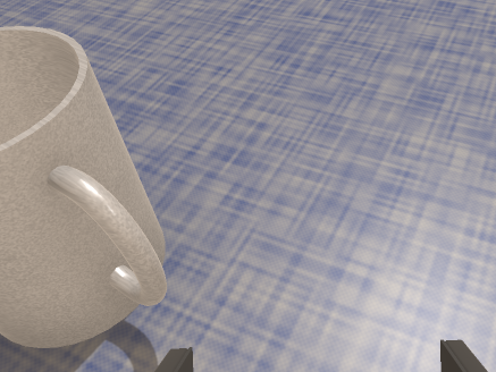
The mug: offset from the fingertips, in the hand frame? 10.1 cm left, 4.5 cm up and 3.5 cm forward in the gripper frame.
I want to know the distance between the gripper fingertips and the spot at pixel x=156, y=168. About 21.1 cm from the spot at pixel x=156, y=168.
